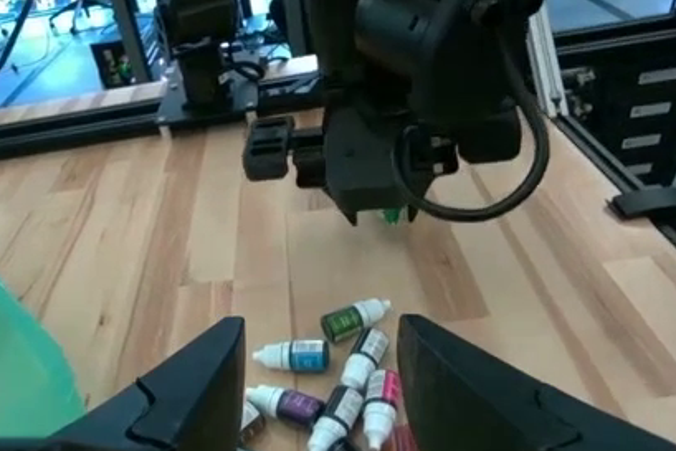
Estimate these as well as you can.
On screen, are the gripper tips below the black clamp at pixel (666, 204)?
Yes.
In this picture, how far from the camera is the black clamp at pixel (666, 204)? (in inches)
About 15.6 inches.
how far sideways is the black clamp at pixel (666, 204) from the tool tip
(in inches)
Right: 11.0 inches.
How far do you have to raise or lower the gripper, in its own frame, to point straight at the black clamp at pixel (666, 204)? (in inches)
Down: 1.9 inches.
